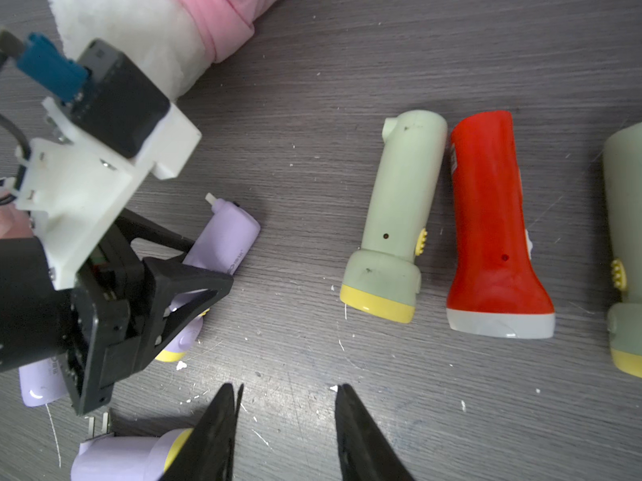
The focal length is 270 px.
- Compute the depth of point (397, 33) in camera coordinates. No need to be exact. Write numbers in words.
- Twenty-one centimetres
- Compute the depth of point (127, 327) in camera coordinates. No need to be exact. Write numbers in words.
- Twelve centimetres
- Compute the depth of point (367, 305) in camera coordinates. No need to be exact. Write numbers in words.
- Sixteen centimetres
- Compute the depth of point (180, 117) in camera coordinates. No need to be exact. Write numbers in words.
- Eleven centimetres
